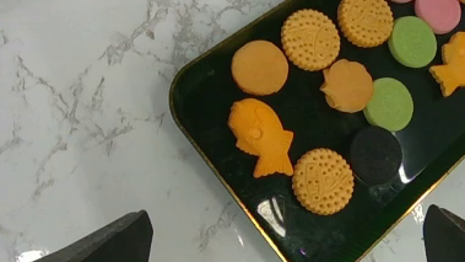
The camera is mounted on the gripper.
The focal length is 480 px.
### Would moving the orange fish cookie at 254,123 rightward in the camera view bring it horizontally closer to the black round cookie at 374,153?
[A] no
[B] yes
B

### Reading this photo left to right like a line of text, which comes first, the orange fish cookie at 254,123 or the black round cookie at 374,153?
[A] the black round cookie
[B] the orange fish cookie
B

